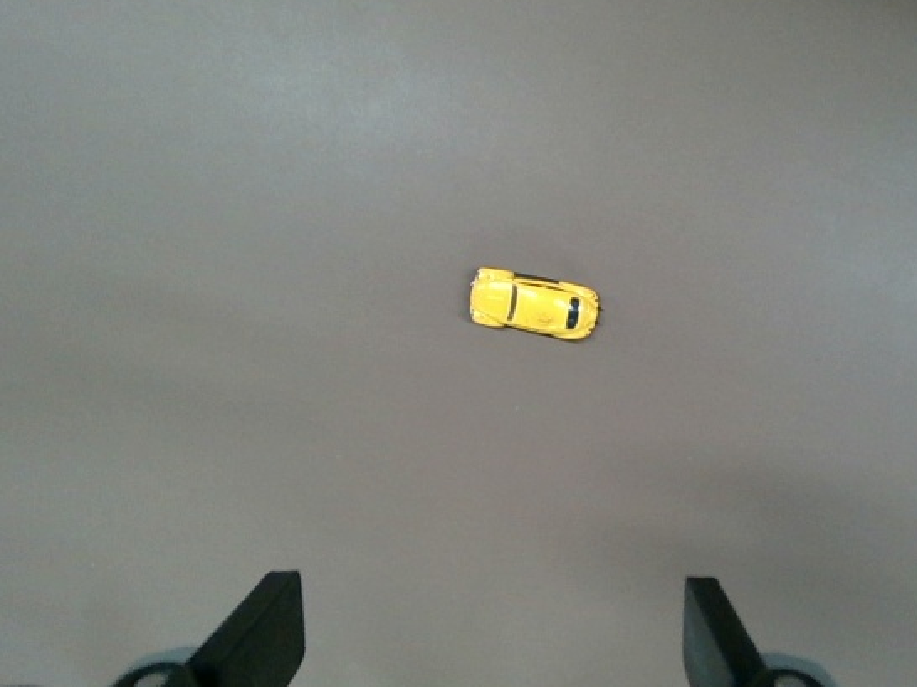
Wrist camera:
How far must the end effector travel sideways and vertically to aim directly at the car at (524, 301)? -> Right by 0.0 inches, up by 2.3 inches
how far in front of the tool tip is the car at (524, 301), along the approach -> 14.8 inches
